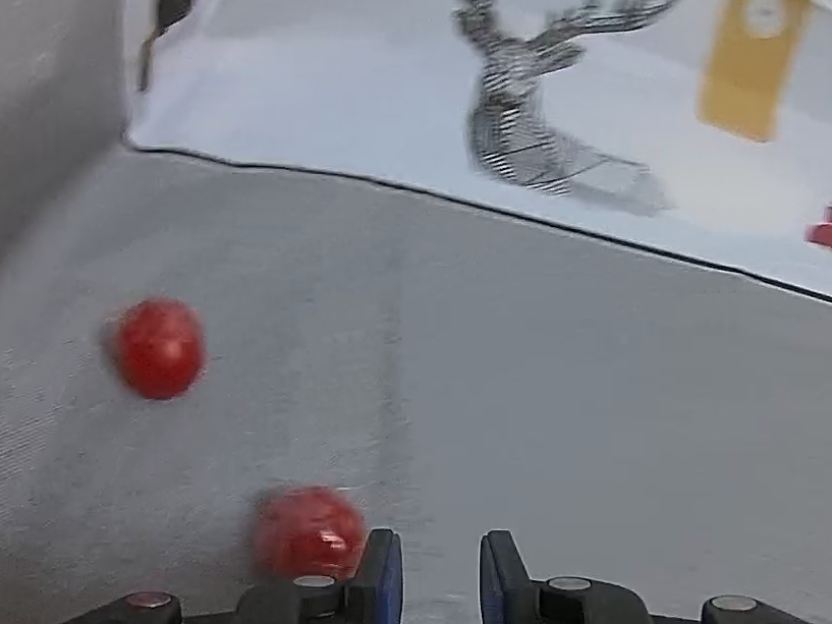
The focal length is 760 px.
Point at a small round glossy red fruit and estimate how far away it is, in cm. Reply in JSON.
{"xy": [160, 353], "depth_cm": 24.4}
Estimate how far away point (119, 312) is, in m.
0.27
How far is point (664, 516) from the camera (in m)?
0.29
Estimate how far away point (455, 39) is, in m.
0.42
